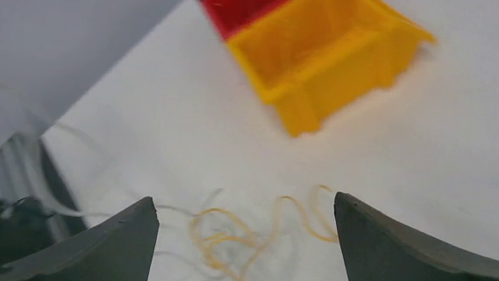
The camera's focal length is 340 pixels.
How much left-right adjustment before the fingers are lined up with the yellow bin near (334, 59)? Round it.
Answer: That's 8 cm to the right.
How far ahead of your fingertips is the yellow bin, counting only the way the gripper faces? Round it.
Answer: Estimated 18 cm.
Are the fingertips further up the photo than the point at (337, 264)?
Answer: Yes.
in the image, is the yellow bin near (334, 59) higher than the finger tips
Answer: Yes.
